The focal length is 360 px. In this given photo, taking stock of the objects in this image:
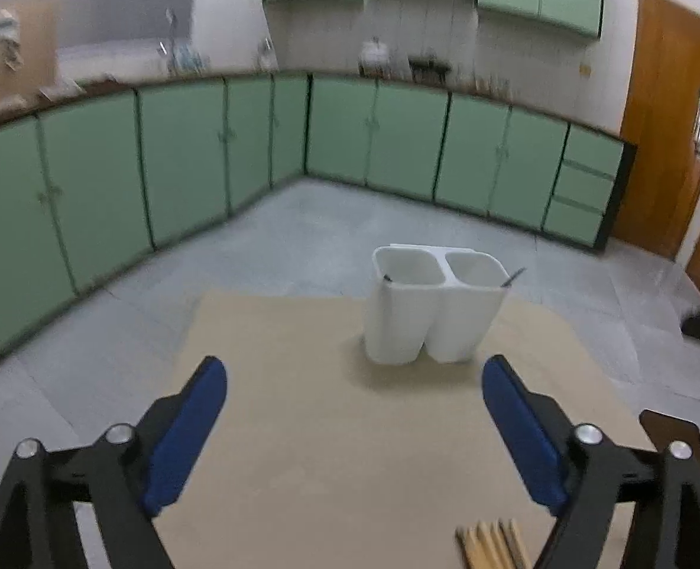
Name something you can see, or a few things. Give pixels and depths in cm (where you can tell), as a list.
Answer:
- dark utensil handle (512, 276)
- tan tabletop (329, 470): 30.9 cm
- white two-compartment utensil holder (432, 313): 38.1 cm

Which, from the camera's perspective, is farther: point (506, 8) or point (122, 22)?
point (506, 8)

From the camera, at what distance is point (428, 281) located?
391 mm

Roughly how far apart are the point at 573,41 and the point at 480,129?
1065 mm

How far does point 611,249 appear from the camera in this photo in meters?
2.128

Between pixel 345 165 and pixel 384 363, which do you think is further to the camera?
pixel 345 165

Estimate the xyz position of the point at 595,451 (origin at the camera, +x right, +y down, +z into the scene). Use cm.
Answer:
(5.8, 4.1, 6.5)

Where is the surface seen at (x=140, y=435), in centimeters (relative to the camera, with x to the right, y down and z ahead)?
(-5.3, 3.9, 7.5)

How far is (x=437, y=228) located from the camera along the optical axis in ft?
6.639

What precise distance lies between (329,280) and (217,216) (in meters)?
0.749

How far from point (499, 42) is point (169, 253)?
8.121 ft

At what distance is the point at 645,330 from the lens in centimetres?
135.1

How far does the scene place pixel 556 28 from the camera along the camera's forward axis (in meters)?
1.557

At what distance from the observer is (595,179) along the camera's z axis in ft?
5.726

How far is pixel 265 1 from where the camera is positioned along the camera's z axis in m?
2.075

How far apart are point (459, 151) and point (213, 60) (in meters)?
1.702

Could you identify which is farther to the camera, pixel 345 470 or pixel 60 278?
pixel 60 278

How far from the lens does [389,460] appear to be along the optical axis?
0.323 metres
